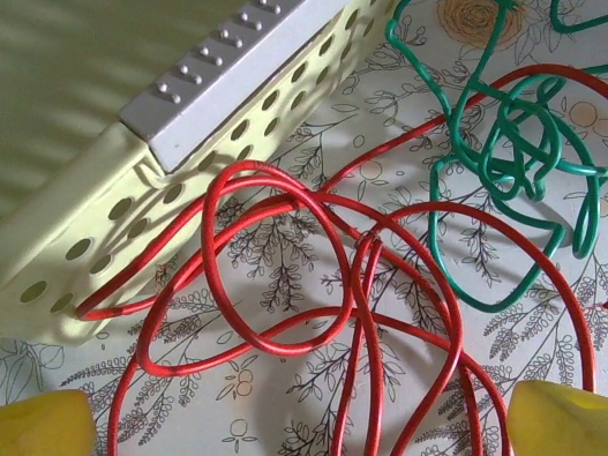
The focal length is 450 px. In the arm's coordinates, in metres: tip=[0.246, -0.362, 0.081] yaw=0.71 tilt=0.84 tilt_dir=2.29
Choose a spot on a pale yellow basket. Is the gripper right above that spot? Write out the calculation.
Pale yellow basket: pixel (40, 192)
Spot straight below the gripper: (300, 415)
Gap right in the picture ≈ -0.050 m
Gap up in the picture ≈ 0.039 m
Picture right, in the arm's axes = (cos(yaw), sin(yaw)) = (cos(0.71), sin(0.71)) = (0.758, 0.652)
Picture up, in the arm's axes = (-sin(yaw), cos(yaw)) = (-0.652, 0.758)
Move = gap right × picture right + gap up × picture up = -0.050 × (0.758, 0.652) + 0.039 × (-0.652, 0.758) = (-0.063, -0.003) m
New position = tip + move = (0.246, -0.362) + (-0.063, -0.003) = (0.183, -0.365) m
Length of the move = √((-0.063)² + (-0.003)²) = 0.063 m
Lined up (within 0.02 m)? 0.063 ≥ 0.02, so no
